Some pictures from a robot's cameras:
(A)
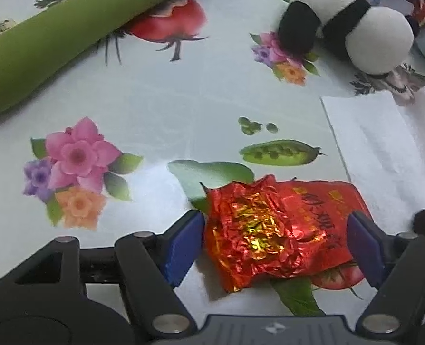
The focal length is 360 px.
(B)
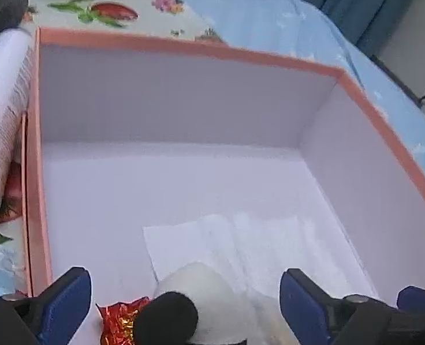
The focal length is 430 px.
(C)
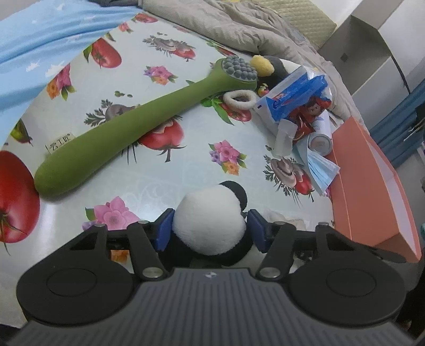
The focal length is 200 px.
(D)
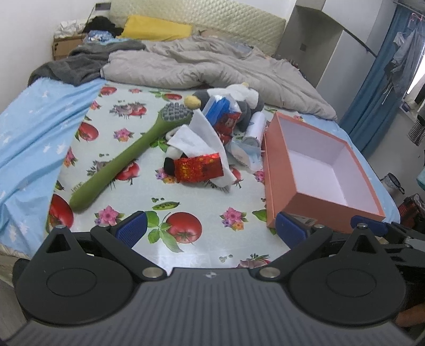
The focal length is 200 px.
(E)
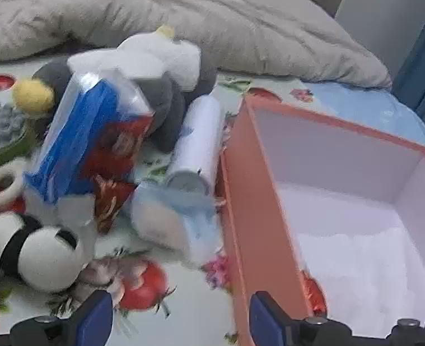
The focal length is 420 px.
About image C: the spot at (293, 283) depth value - 5.1 cm
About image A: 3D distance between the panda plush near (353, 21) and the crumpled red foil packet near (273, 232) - 17.9 cm
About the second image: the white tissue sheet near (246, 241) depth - 37.6 cm
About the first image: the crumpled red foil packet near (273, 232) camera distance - 15.2 cm
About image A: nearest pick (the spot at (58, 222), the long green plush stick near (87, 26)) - The spot at (58, 222)
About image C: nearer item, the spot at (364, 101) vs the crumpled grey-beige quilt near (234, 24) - The crumpled grey-beige quilt near (234, 24)
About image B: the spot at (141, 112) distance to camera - 38.9 cm
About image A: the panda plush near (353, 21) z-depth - 23.4 cm
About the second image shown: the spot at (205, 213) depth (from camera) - 38.6 cm
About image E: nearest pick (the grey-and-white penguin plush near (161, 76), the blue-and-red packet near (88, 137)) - The blue-and-red packet
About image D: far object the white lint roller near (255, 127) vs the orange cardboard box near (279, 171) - The white lint roller
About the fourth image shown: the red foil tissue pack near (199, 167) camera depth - 42.6 cm
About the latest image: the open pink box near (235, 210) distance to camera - 45.7 cm
